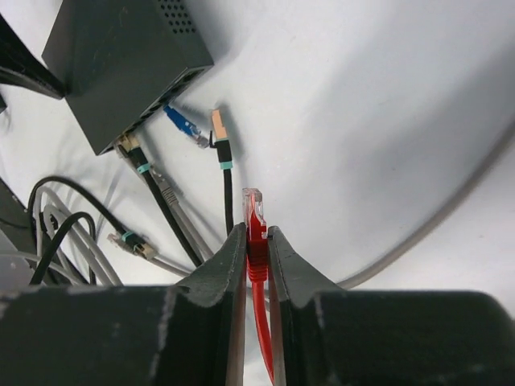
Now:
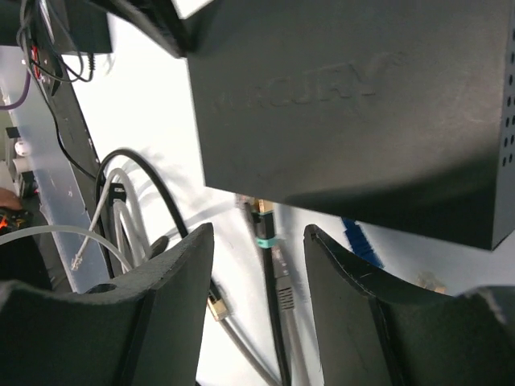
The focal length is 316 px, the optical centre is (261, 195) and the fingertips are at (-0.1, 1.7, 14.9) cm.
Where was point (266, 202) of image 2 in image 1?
[130, 138]
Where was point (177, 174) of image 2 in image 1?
[84, 169]
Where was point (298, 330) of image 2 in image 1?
[188, 216]
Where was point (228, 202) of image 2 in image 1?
[121, 162]
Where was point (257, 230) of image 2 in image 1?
[134, 163]
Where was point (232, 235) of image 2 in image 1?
[134, 185]
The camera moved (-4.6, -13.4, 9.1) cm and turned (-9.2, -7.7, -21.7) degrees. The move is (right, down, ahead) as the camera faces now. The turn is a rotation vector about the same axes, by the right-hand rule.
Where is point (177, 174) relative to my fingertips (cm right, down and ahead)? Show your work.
Match in image 1: (84, 169)
Lens distortion: small
With the camera's turn undone = (84, 169) rotated by (9.2, 7.7, 21.7) degrees = (160, 66)
Shift in y = 66 - 174 = -108 px
Pixels from centre = 66 - 195 = -129 px
Depth = (focal length · move down - pixels from centre · move ahead) / shift = (316 · (-13.4) - (-129) · 9.1) / (-108) = (-4234.4 - (-1173.9)) / (-108) = -3060.5 / (-108) = 28.3 cm
Right of the camera = (x - centre x) · depth / focal length = (177 - 261) · 28.3 / 316 = -7.5 cm
Down from the camera = (y - centre y) · depth / focal length = (174 - 195) · 28.3 / 316 = -1.9 cm
From the fingertips = (right, down, depth) - fingertips = (-7.5, -1.9, 28.3) - (-0.1, 1.7, 14.9) = (-7.4, -3.6, 13.4) cm
Is that point where the fingertips would close? no
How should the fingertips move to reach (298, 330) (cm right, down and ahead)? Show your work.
Match in image 1: (188, 216)
Lens distortion: small
With the camera's turn undone = (188, 216) rotated by (9.2, 7.7, 21.7) degrees = (237, 146)
Shift in y = 146 - 330 = -184 px
Pixels from centre = 146 - 195 = -49 px
Depth = (focal length · move down - pixels from centre · move ahead) / shift = (316 · (-13.4) - (-49) · 9.1) / (-184) = (-4234.4 - (-445.9)) / (-184) = -3788.5 / (-184) = 20.6 cm
Right of the camera ≈ 2.5 cm
Down from the camera ≈ 8.9 cm
From the fingertips = (right, down, depth) - fingertips = (2.5, 8.9, 20.6) - (-0.1, 1.7, 14.9) = (2.6, 7.2, 5.7) cm
Is that point where the fingertips would close? no
